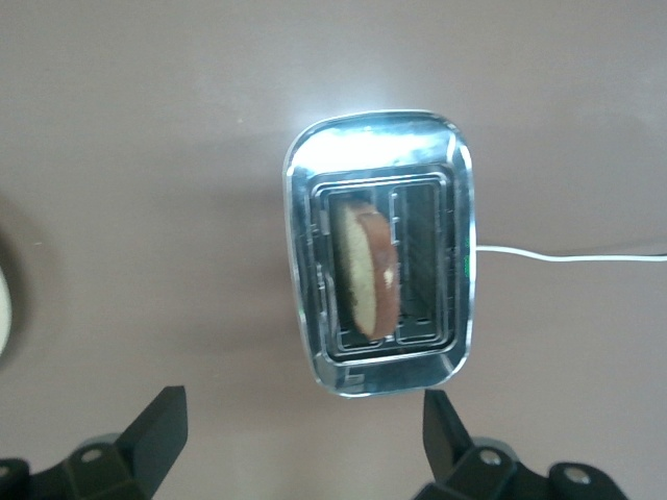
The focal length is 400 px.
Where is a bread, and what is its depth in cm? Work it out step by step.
Pixel: (367, 252)
Edges: (359, 201), (379, 337)
Size in the image = √((379 − 359)² + (337 − 201)²) = 137 px
True size ≈ 10.7 cm
Depth = focal length × true size ÷ size in the image = 400 × 10.7 ÷ 137 = 31.2 cm
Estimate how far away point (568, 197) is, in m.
0.53
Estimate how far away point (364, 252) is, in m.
0.29
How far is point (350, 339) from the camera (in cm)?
36.0
